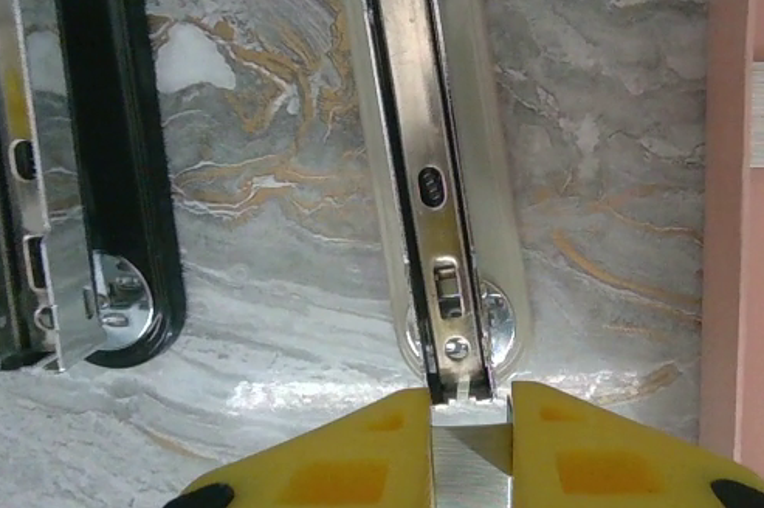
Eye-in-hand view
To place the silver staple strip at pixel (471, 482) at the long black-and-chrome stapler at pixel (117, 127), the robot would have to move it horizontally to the left in the image.
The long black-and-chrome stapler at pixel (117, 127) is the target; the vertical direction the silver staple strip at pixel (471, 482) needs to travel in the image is up.
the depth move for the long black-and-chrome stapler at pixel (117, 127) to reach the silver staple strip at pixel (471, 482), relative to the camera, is closer
